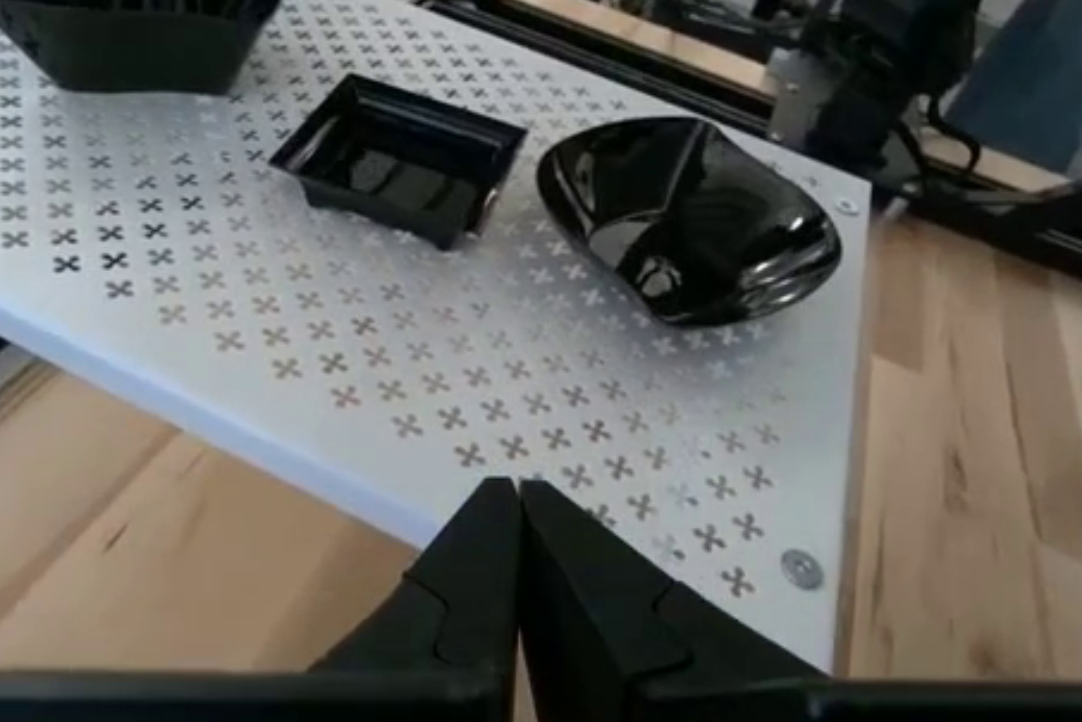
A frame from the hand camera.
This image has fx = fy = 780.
check: width of the small square black plate at <395, 156> < 10cm? Reply YES or NO. YES
distance the rounded glossy black dish at <708, 233> and the white perforated board at <400, 369> about 9.5cm
